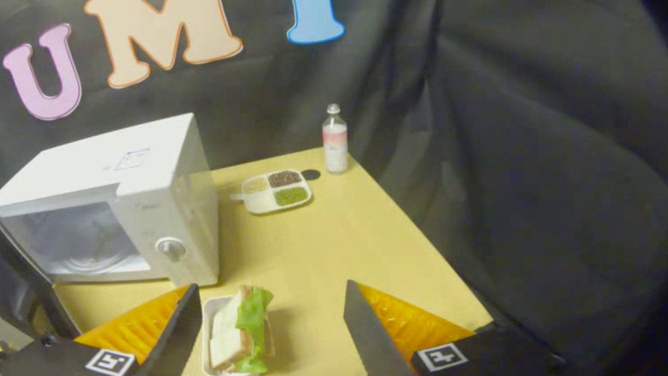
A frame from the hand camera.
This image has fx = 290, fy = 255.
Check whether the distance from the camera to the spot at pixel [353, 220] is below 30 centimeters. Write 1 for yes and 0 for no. 0
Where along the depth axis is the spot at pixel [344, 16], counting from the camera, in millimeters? About 622 millimeters from the camera.
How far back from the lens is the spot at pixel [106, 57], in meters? Approximately 0.447 meters.
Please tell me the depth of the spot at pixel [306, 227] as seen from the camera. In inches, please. The spot at pixel [306, 227] sits about 22.2 inches away.
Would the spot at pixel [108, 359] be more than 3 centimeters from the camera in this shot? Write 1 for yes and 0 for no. 1
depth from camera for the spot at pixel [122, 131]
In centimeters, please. 44.8 centimeters, roughly.
